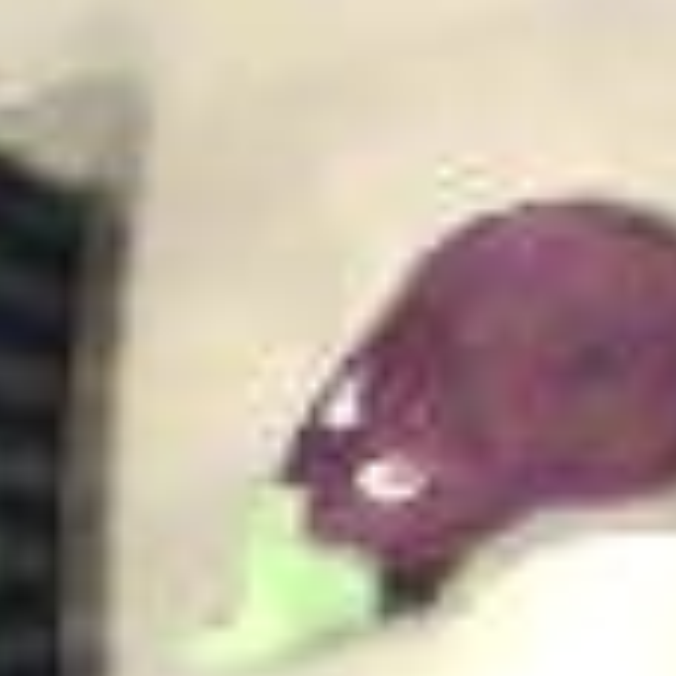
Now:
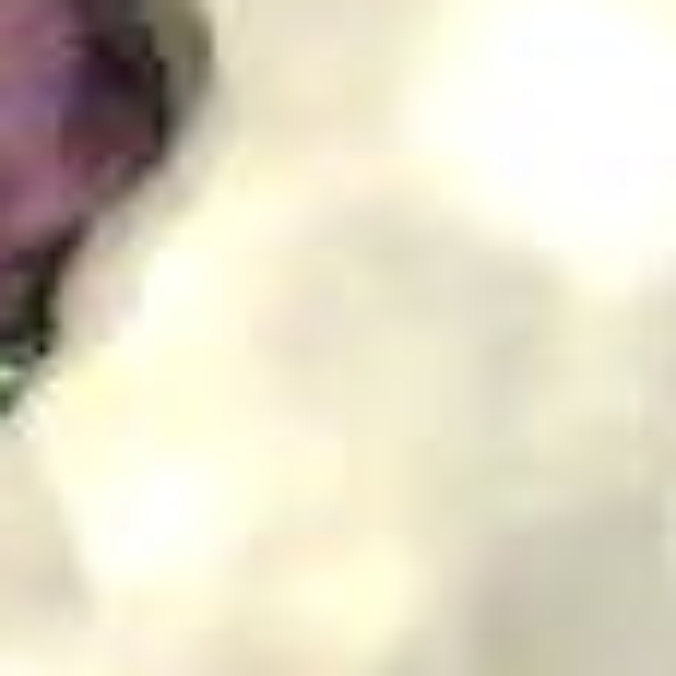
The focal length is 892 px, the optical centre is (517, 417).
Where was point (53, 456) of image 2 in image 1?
out of view
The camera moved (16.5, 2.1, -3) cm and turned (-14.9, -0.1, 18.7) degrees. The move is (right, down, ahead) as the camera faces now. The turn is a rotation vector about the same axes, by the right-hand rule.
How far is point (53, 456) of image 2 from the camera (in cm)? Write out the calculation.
Match in image 1: out of view, so can't triangulate
Estimated depth ≈ 35.6 cm
